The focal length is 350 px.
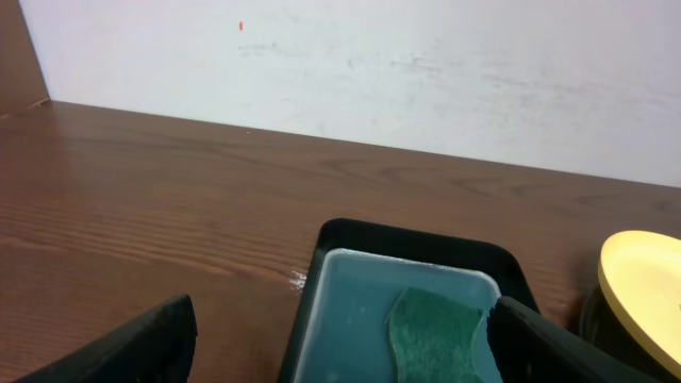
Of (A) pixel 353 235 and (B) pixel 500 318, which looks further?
(A) pixel 353 235

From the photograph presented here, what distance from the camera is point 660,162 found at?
609mm

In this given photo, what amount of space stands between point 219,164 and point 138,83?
0.814 ft

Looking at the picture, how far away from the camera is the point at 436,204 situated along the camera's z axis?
47.1 cm

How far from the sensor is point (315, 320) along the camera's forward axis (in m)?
0.28

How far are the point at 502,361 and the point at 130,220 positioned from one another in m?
0.38

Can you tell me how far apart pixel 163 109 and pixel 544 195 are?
0.65 metres

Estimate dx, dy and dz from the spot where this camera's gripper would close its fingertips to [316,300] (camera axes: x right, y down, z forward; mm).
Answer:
(-22, 60, 204)

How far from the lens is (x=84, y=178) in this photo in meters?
0.42

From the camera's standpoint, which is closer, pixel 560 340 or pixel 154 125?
pixel 560 340

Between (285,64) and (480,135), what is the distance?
352 mm

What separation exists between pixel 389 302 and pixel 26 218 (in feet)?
1.22

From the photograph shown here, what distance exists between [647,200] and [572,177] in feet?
0.37

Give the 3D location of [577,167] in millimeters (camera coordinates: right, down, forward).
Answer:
(424, -45, 622)

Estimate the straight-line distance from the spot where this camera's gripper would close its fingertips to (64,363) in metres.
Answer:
0.06

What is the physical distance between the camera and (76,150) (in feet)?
1.56

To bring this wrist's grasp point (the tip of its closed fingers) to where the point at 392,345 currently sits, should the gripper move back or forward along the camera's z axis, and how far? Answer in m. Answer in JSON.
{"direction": "forward", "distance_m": 0.154}

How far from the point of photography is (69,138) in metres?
0.50

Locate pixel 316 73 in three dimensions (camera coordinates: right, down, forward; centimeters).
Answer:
(-4.4, -19.3, 56.3)

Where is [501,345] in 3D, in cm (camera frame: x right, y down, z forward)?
(4.1, 4.0, 8.9)

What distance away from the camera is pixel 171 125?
1.912ft

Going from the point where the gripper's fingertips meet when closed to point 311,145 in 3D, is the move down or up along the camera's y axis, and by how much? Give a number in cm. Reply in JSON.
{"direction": "up", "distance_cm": 11.4}

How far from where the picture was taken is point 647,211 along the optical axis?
534mm

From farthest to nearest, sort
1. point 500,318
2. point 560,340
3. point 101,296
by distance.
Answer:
point 101,296 > point 500,318 > point 560,340

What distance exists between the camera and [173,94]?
592mm

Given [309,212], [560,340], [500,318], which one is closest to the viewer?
[560,340]
